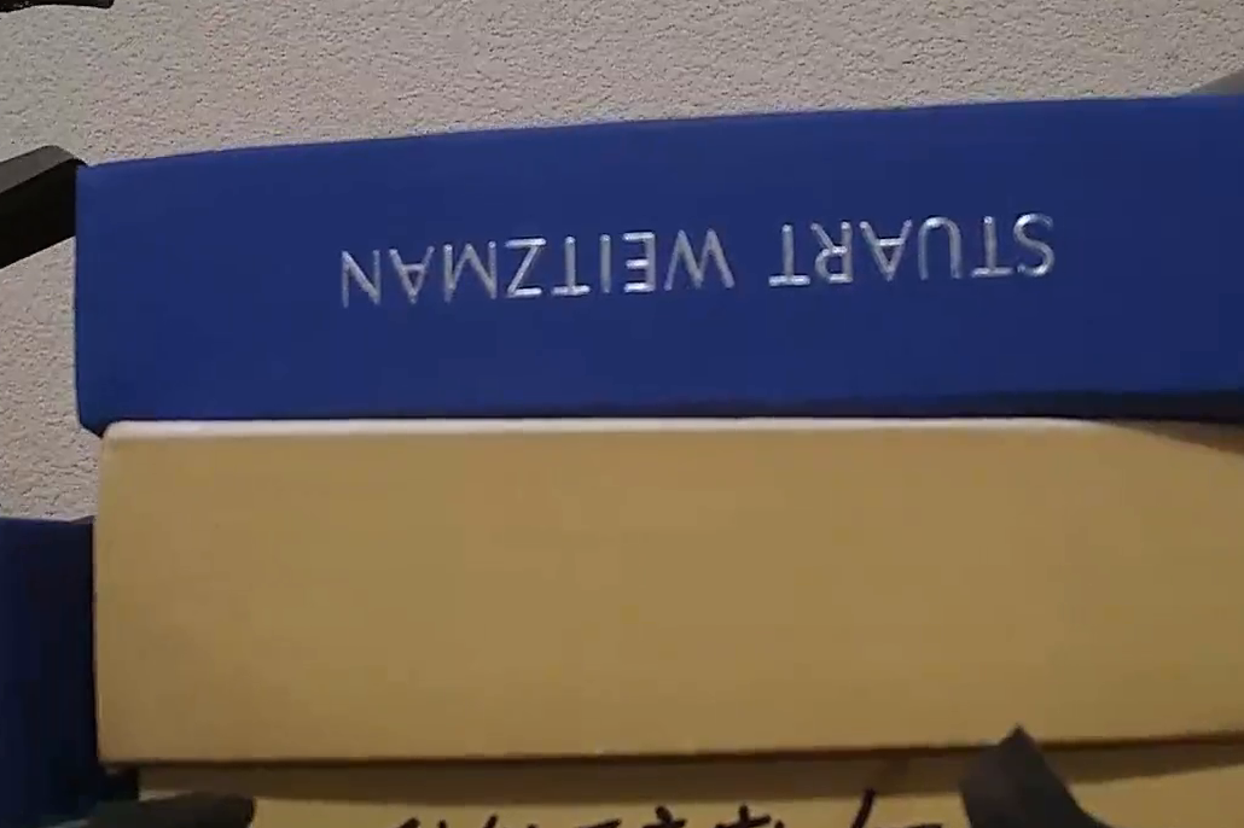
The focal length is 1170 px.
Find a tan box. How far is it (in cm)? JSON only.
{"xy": [707, 596], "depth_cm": 15.2}
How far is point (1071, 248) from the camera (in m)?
0.16
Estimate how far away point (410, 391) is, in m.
0.15
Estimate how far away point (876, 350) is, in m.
0.16
